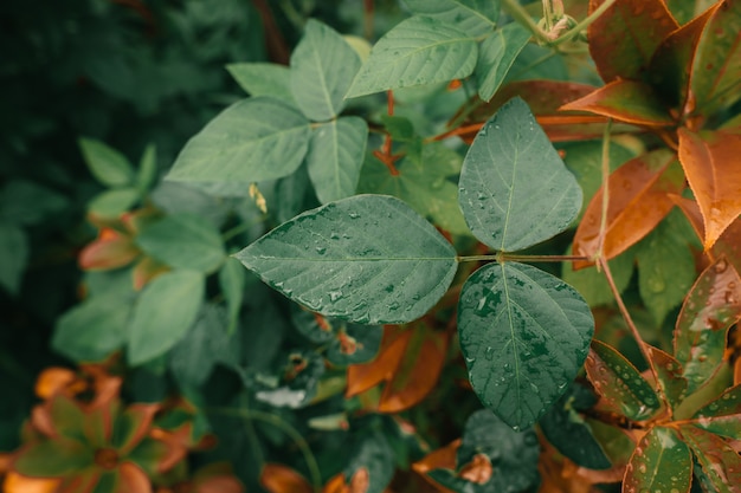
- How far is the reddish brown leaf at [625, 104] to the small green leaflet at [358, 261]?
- 128 millimetres
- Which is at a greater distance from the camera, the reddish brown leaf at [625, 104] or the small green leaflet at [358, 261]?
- the reddish brown leaf
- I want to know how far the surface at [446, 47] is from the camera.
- 276 millimetres
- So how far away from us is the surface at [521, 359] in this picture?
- 238 millimetres
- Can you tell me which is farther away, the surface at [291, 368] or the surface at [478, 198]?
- the surface at [291, 368]
